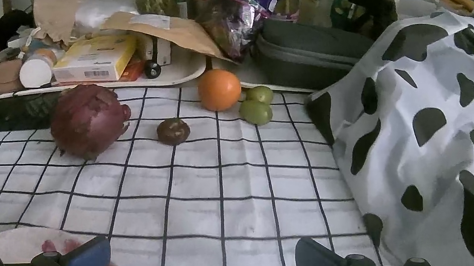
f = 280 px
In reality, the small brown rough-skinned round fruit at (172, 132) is 1.4 inches wide.
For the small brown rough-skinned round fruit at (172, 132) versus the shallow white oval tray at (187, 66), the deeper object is the shallow white oval tray.
